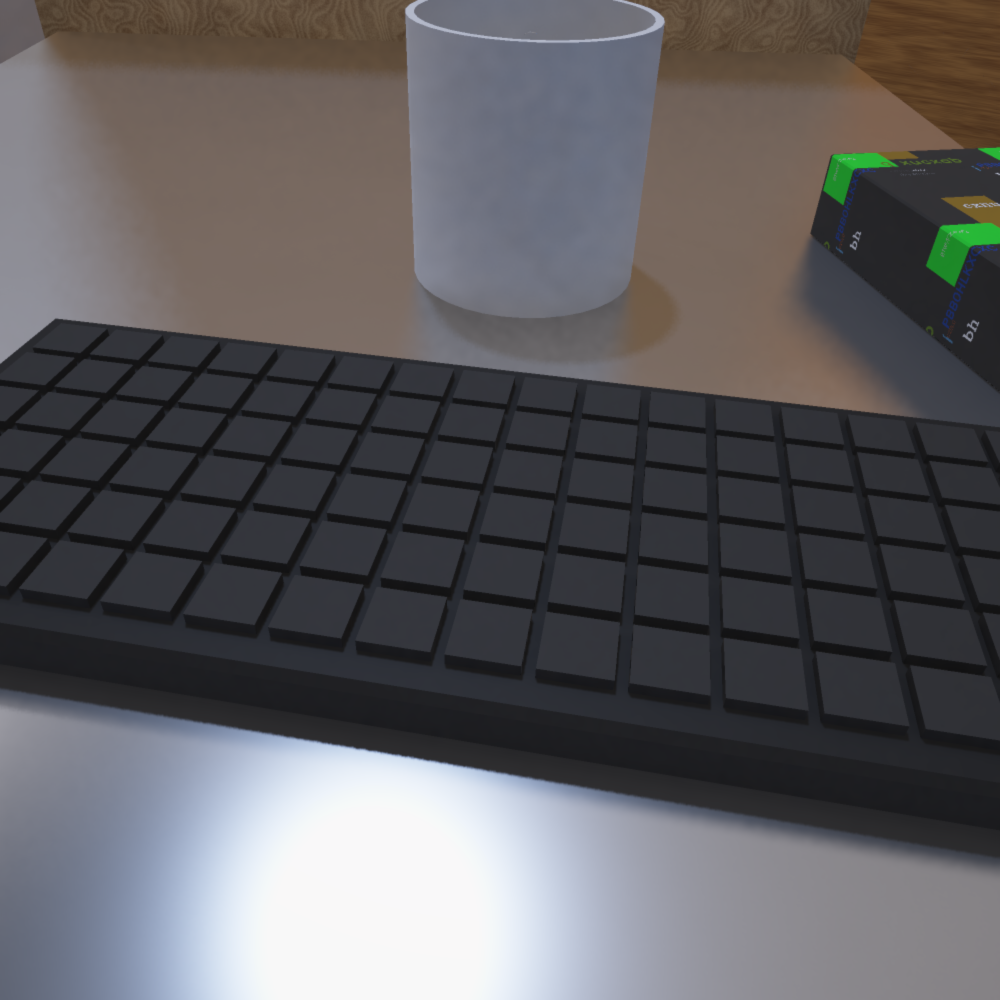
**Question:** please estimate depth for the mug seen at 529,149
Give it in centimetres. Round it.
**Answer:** 29

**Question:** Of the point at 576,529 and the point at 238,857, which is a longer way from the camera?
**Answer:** point at 576,529

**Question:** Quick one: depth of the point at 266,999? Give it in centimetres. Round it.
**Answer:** 14

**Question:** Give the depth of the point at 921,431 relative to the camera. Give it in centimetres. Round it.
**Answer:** 25

